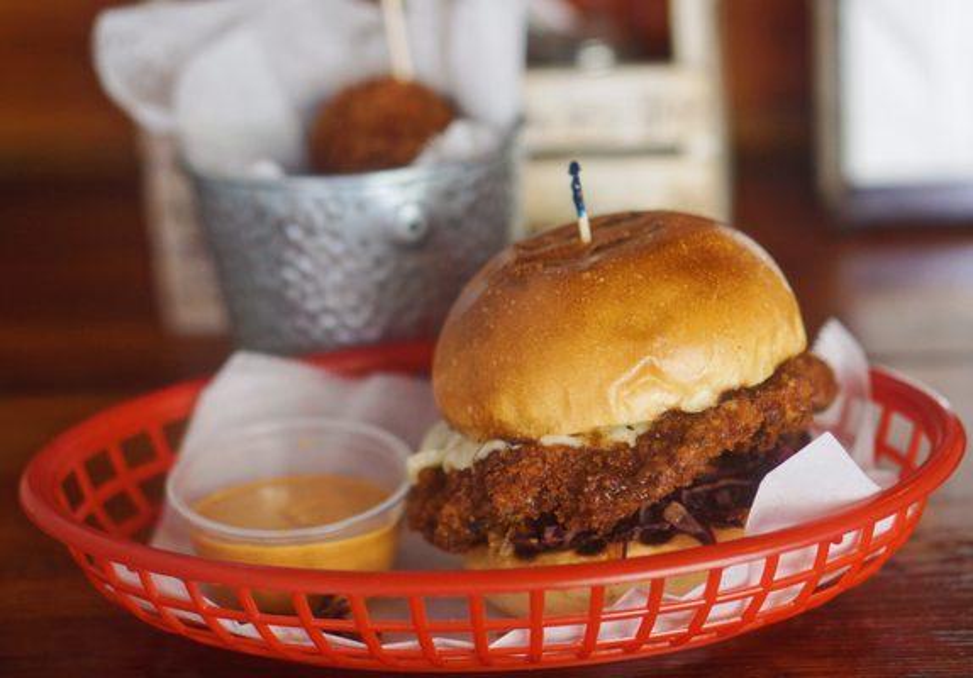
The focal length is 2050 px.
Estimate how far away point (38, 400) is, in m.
0.752
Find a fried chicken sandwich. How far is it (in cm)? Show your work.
Pixel: (614, 395)
Endpoints: (411, 514), (790, 290)
Size in pixels = √((790 - 411)² + (514 - 290)²) = 440 px
Real size ≈ 11.4 cm
Depth = focal length × real size / size in pixels = 2050 × 11.4 / 440 = 53.1 cm
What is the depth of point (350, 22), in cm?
74.5
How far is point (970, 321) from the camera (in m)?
0.774
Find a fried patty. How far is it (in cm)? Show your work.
Pixel: (614, 468)
Endpoints: (411, 526), (834, 394)
Size in pixels = √((834 - 411)² + (526 - 394)²) = 443 px
Real size ≈ 11.4 cm
Depth = focal length × real size / size in pixels = 2050 × 11.4 / 443 = 52.8 cm
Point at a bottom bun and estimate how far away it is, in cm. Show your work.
Pixel: (572, 558)
Endpoints: (467, 568), (741, 534)
Size in pixels = √((741 - 467)² + (568 - 534)²) = 276 px
Real size ≈ 7.1 cm
Depth = focal length × real size / size in pixels = 2050 × 7.1 / 276 = 52.7 cm
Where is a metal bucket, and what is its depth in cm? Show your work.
Pixel: (353, 250)
Endpoints: (221, 277), (516, 216)
Size in pixels = √((516 - 221)² + (277 - 216)²) = 301 px
Real size ≈ 9.8 cm
Depth = focal length × real size / size in pixels = 2050 × 9.8 / 301 = 66.7 cm
